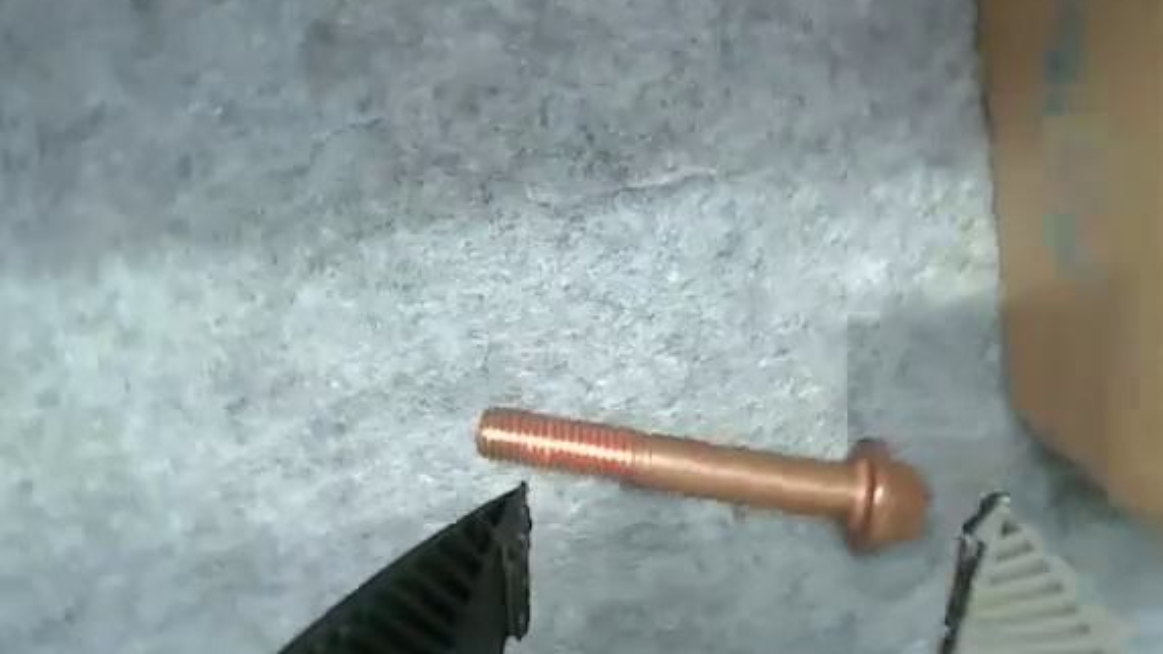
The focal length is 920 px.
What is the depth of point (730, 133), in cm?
14.4
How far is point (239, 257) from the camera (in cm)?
15.2
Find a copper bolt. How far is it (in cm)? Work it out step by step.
Location: (707, 473)
Edges: (509, 463), (929, 501)
Span in pixels = √((929 − 509)² + (501 − 463)²) = 422 px
Actual span ≈ 7.3 cm
Depth = focal length × actual span ÷ span in pixels = 920 × 7.3 ÷ 422 = 15.9 cm
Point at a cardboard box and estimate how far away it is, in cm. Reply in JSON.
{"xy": [1106, 194], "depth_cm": 10.9}
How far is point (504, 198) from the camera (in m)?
0.148
